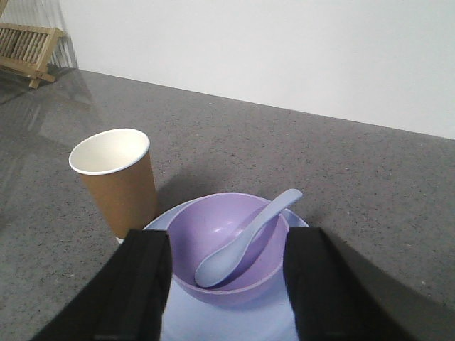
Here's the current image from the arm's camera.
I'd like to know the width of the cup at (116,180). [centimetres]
About 7.6 centimetres, judging by the image.
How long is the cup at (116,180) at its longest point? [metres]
It measures roughly 0.127 metres.
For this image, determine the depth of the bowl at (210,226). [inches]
Estimated at 16.7 inches.
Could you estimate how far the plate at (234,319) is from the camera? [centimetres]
The camera is 35.1 centimetres from the plate at (234,319).
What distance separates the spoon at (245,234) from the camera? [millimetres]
Depth: 385 millimetres.
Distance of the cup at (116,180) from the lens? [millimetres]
The camera is 375 millimetres from the cup at (116,180).
